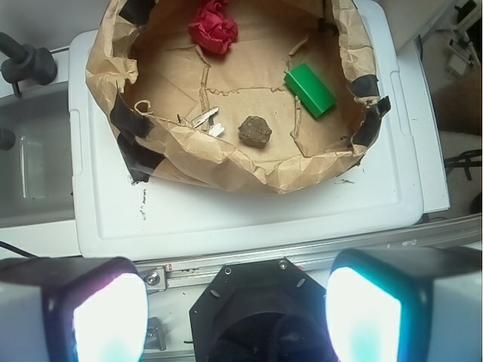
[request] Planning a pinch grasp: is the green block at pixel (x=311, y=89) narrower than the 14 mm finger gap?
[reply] no
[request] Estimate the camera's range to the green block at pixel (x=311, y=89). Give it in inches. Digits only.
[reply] 11
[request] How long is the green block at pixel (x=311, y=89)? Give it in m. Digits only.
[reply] 0.06
